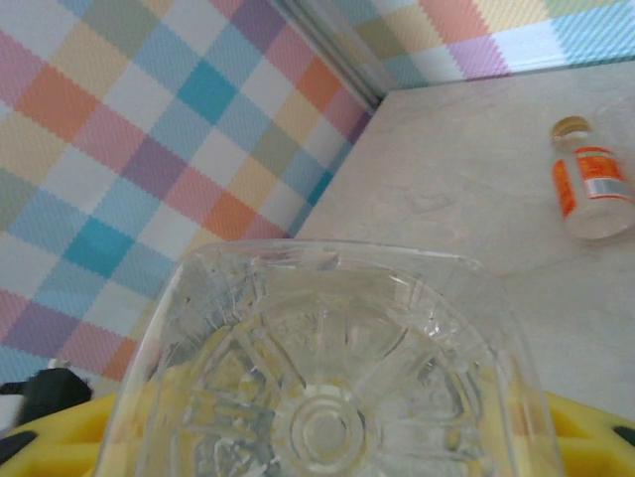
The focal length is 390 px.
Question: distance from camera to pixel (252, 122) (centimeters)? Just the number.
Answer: 78.8

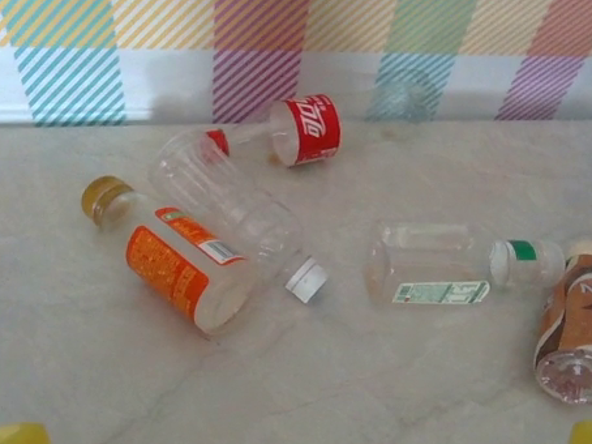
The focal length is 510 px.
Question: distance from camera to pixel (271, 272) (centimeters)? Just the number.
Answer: 39.6

